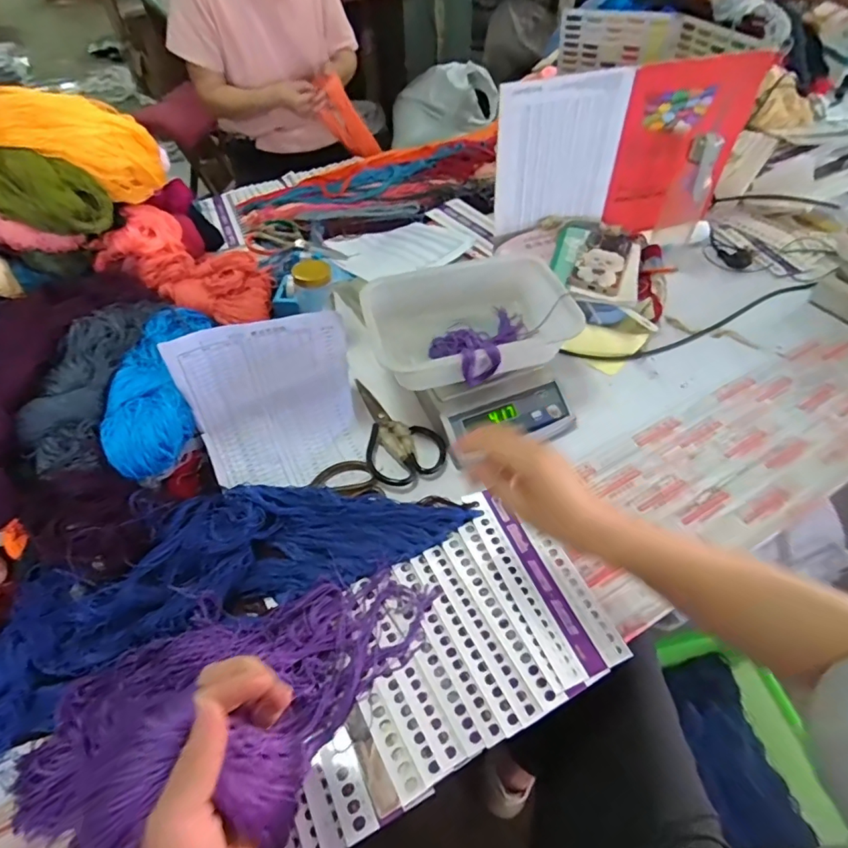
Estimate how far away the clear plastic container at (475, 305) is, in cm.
71.0
